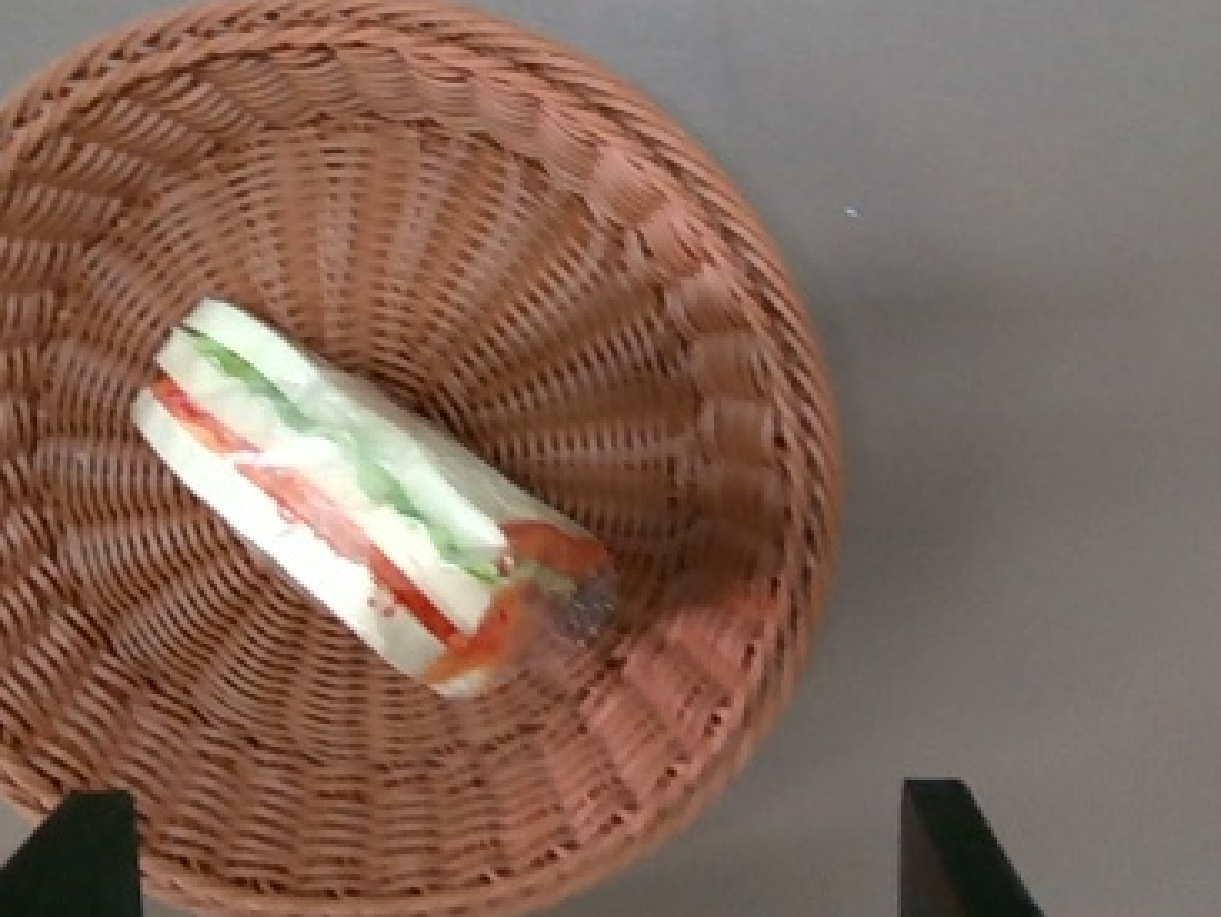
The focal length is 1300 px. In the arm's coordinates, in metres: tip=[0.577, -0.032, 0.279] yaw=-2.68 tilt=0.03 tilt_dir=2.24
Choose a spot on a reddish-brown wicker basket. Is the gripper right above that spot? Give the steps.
Reddish-brown wicker basket: pixel (408, 178)
Spot straight below the gripper: (559, 330)
Error right in the image ~ -0.048 m
Error up in the image ~ 0.050 m
Image right, in the arm's axes = (cos(yaw), sin(yaw)) = (cos(-2.68), sin(-2.68)) = (-0.895, -0.445)
Image up, in the arm's axes = (-sin(yaw), cos(yaw)) = (0.445, -0.895)
Move = error right * image right + error up * image up = -0.048 * (-0.895, -0.445) + 0.050 * (0.445, -0.895) = (0.065, -0.023) m
Goal = tip + move = (0.577, -0.032) + (0.065, -0.023) = (0.642, -0.055) m
Length of the move = sqrt(0.065**2 + (-0.023)**2) = 0.069 m
Lined up (within 0.02 m)? 0.069 >= 0.02, so no
